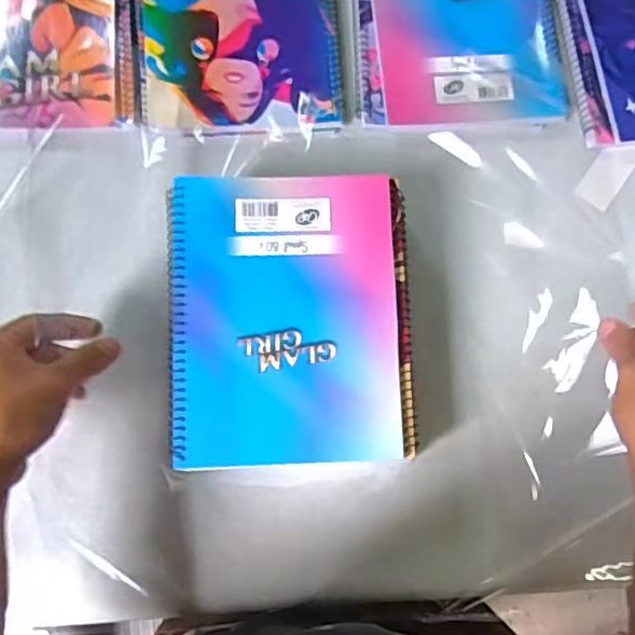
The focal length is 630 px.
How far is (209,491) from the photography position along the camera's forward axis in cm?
45.0

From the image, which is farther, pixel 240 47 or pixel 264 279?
pixel 240 47

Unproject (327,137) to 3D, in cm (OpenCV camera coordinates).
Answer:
(1.0, -13.8, 52.1)

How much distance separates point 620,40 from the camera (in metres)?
0.542

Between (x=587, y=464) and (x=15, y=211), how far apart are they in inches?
18.17

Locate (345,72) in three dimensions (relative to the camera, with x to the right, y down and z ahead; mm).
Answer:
(25, -191, 537)

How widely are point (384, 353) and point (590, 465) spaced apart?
0.173m

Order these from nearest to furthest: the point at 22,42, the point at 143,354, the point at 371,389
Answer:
the point at 371,389, the point at 143,354, the point at 22,42

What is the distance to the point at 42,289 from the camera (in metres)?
0.500

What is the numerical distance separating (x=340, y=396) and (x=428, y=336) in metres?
0.112

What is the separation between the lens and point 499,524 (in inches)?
16.85

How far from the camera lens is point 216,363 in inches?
16.54

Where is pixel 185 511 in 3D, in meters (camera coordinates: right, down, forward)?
(-0.093, 0.139, 0.445)

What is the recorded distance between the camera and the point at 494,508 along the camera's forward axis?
431 mm

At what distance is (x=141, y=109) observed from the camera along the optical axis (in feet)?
1.739

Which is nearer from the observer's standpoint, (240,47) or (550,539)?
(550,539)

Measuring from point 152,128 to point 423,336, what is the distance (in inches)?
10.33

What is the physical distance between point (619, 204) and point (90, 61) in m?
0.431

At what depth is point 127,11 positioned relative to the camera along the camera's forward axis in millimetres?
551

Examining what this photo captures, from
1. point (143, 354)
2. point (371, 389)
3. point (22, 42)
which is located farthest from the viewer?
point (22, 42)

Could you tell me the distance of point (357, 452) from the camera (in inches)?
15.75

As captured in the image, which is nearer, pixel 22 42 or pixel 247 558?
pixel 247 558

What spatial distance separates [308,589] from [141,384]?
19.3 centimetres
